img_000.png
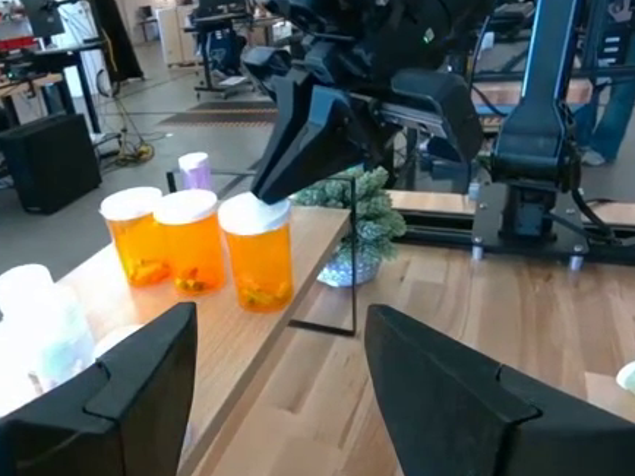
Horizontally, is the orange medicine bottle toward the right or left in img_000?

left

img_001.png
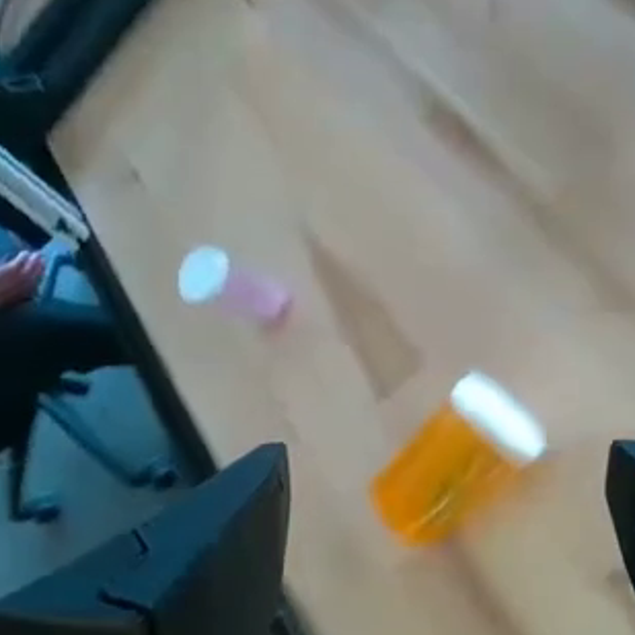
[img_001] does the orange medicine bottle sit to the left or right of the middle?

right

